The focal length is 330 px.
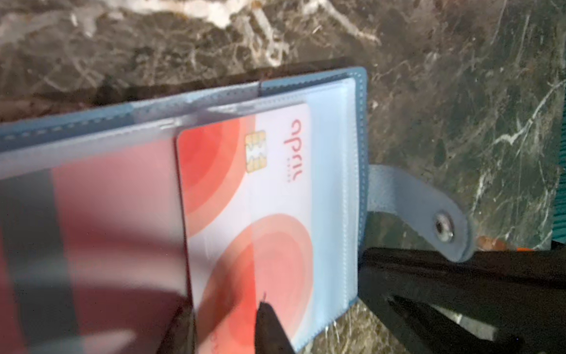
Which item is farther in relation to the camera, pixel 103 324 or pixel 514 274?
pixel 514 274

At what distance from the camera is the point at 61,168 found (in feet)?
0.21

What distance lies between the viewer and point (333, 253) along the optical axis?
0.470 ft

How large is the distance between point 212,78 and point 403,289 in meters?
0.12

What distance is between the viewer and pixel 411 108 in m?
0.19

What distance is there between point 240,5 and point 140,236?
7.2 centimetres

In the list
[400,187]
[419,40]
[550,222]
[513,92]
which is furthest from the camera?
[550,222]

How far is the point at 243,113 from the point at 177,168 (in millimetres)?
26

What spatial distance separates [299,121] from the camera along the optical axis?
112 millimetres

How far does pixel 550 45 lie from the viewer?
34.5 centimetres

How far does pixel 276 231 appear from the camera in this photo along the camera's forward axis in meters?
0.11

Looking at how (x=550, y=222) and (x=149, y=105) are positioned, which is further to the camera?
(x=550, y=222)

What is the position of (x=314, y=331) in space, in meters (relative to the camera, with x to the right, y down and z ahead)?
(0.011, 0.057, 0.145)

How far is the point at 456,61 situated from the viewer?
0.709 feet

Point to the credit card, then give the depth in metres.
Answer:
(273, 207), 0.111 metres

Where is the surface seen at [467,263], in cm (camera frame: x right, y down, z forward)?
(7.2, 3.1, 15.4)

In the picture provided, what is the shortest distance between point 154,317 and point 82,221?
34 mm

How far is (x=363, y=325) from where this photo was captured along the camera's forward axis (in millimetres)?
191
